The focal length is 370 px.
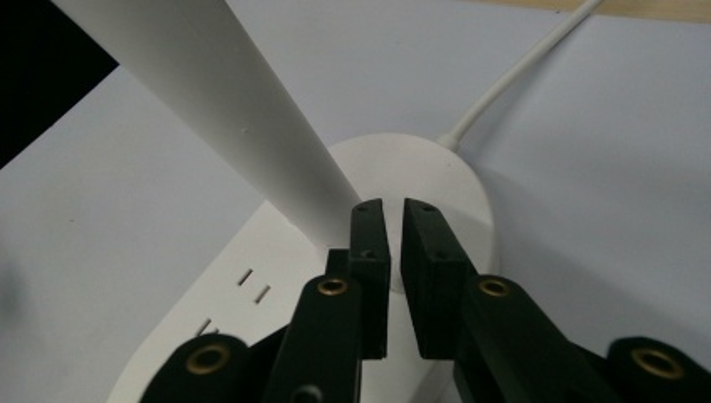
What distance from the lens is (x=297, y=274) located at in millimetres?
136

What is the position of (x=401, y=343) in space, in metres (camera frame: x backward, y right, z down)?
(-0.108, 0.014, 0.042)

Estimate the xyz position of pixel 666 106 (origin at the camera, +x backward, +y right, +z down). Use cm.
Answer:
(-14.8, 12.7, -3.9)

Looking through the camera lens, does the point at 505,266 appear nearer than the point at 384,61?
Yes

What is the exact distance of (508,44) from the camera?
0.651 ft

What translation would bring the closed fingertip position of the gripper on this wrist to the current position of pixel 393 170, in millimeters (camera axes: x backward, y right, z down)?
(-34, 6, -19)

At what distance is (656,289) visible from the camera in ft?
0.388

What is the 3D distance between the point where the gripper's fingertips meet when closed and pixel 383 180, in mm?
36

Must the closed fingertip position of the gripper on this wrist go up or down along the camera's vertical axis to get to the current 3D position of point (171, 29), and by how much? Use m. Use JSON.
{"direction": "up", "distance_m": 0.035}

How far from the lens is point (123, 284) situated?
217 mm

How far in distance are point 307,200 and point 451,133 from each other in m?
0.104

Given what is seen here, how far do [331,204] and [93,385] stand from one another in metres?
0.187

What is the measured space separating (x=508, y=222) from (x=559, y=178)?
0.028 m

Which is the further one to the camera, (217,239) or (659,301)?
(217,239)

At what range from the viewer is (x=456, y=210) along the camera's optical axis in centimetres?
12.7

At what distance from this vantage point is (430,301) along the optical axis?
2.86 inches

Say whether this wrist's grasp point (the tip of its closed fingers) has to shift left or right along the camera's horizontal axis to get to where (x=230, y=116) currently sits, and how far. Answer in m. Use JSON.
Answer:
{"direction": "left", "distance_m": 0.034}

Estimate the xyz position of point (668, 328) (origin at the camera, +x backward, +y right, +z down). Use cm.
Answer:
(-11.2, 9.7, 3.9)

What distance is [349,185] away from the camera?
0.095m

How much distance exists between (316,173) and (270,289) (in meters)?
0.062

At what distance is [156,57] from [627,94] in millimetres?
181

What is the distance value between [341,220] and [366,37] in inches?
7.76

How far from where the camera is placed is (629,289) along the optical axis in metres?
0.121

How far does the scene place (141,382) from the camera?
138mm

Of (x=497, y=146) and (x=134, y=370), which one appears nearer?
(x=134, y=370)

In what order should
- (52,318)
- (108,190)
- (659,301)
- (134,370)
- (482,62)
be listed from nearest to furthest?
(659,301)
(134,370)
(482,62)
(52,318)
(108,190)

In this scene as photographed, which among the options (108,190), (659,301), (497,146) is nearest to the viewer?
(659,301)
